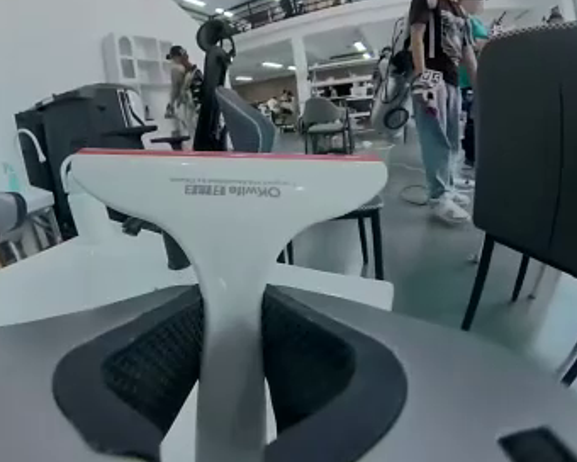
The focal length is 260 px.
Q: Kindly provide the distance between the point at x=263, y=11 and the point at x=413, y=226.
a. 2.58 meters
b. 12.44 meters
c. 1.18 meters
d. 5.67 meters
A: d.
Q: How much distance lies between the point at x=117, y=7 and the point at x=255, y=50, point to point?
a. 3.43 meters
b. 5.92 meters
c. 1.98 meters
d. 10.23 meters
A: a.
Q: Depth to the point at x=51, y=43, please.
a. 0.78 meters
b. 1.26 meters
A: b.
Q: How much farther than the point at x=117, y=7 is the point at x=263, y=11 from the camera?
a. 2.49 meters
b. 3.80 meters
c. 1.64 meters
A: a.
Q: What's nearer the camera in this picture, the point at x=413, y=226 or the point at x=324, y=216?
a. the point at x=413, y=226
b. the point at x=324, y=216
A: b.
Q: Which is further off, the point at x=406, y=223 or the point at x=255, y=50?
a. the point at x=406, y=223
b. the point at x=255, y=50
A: b.
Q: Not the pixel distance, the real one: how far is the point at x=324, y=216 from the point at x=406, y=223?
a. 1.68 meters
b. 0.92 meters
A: a.
